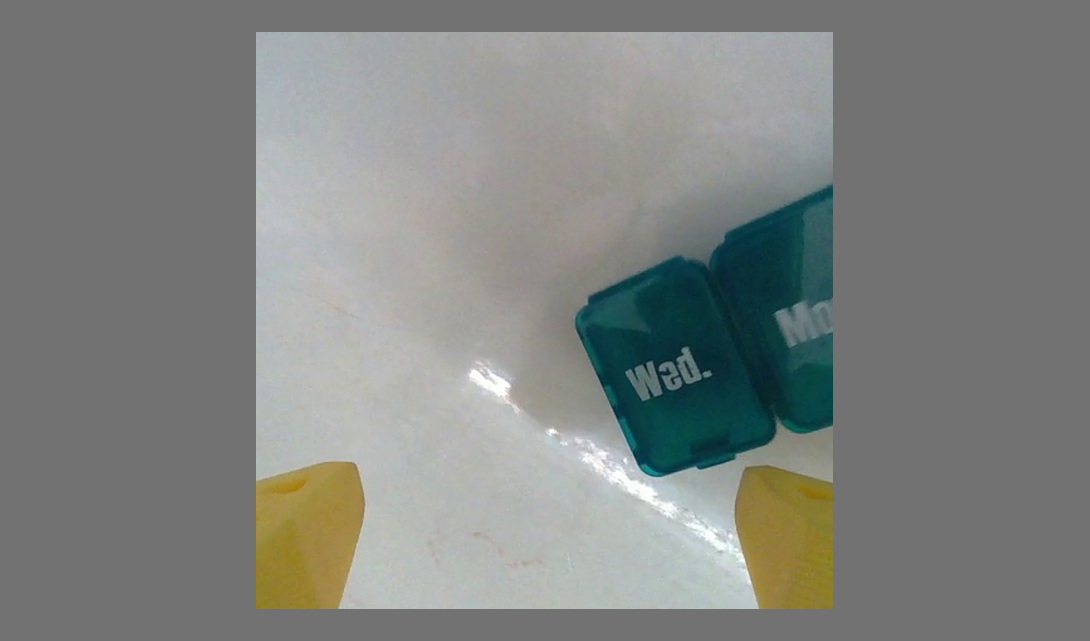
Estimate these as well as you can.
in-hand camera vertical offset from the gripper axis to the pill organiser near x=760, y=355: 2 cm up.
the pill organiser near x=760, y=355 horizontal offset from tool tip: 4 cm right.
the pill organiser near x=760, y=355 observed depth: 9 cm.
